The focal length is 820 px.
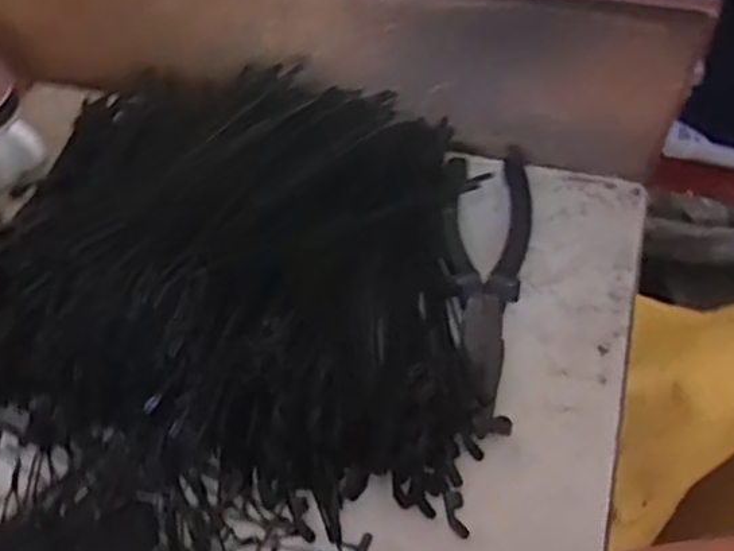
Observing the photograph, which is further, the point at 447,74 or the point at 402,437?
the point at 447,74

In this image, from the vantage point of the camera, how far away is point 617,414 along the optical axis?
41.4 centimetres

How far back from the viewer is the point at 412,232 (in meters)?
0.481

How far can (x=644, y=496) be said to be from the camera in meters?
0.652

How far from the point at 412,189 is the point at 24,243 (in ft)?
0.745

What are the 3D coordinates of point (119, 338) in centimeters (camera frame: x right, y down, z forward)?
(-12.6, 3.2, 40.5)

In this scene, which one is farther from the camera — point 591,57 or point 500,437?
point 591,57

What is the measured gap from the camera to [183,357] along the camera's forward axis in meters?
0.394

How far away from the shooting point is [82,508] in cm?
37.6

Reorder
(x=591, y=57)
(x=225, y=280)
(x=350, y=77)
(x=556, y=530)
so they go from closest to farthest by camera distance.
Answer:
(x=556, y=530)
(x=225, y=280)
(x=591, y=57)
(x=350, y=77)

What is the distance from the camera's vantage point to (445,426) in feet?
1.315

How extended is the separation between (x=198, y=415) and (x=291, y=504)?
0.062m

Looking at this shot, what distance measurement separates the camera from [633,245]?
1.567ft

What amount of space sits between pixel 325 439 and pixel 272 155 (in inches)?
6.92

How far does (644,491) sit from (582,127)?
12.13 inches

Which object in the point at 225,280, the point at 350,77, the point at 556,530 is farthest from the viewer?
the point at 350,77

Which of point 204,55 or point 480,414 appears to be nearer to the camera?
point 480,414

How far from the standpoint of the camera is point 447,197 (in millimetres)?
495

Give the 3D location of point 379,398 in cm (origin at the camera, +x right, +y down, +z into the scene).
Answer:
(0.6, 6.1, 40.3)

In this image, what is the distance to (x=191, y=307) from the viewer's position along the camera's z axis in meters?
0.401

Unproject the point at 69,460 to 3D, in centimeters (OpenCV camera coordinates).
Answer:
(-15.1, 9.4, 39.9)

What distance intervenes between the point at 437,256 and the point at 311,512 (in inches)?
6.43

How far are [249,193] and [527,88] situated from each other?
0.177m
